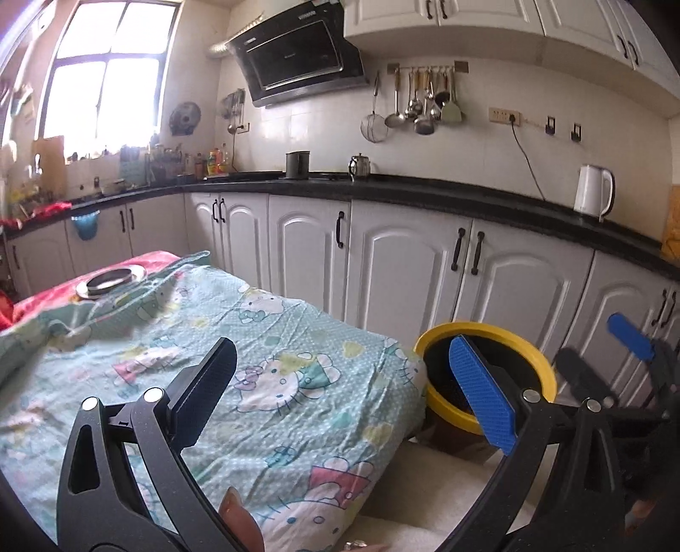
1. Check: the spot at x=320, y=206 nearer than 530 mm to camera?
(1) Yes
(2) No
(2) No
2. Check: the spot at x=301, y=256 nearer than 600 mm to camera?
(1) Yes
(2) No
(2) No
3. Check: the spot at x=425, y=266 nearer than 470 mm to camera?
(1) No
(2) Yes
(1) No
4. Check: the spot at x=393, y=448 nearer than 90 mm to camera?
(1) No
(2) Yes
(1) No
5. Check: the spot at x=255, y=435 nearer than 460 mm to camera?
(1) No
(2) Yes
(2) Yes
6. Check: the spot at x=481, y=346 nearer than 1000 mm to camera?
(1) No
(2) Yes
(2) Yes
